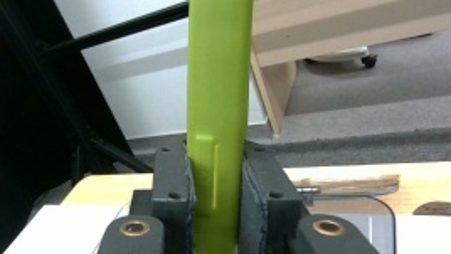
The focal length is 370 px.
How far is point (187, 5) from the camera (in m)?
1.056
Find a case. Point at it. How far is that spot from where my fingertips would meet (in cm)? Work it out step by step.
Where the fingertips would meet: at (206, 168), depth ≈ 11.2 cm
Case: at (217, 115), depth ≈ 8.7 cm
Ahead = object depth − fingertip depth = 8.7 − 11.2 = -2.5 cm
Right of the fingertips ≈ 0.1 cm
Down from the fingertips ≈ -1.4 cm
Straight-line distance = √(ahead² + right² + down²) = √((-2.5)² + 0.1² + (-1.4)²) = 2.9 cm
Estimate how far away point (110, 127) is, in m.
1.660
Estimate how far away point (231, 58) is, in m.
0.083
